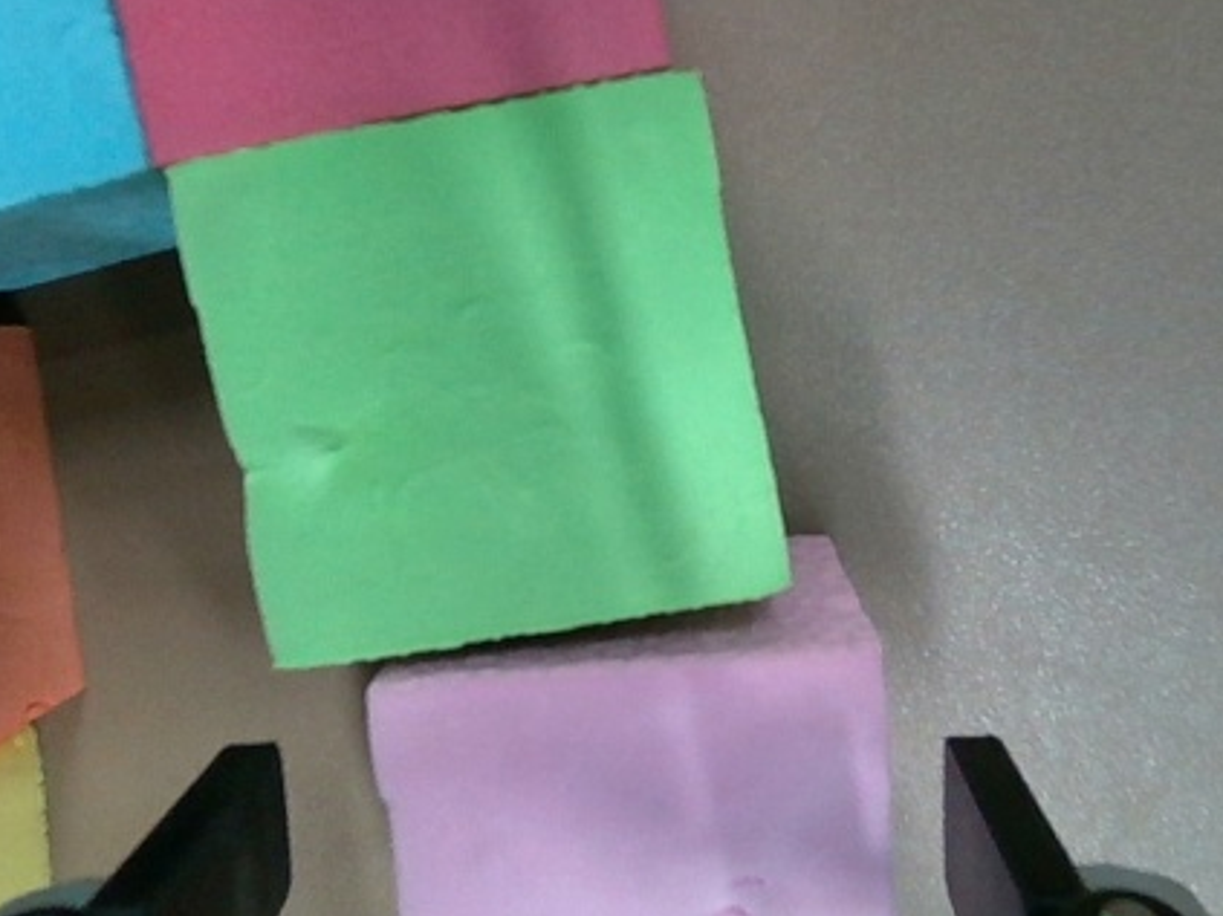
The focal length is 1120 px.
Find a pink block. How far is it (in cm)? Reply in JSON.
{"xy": [628, 836], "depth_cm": 12.5}
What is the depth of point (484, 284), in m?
0.124
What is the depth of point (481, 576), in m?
0.124
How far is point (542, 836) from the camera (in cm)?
12.4
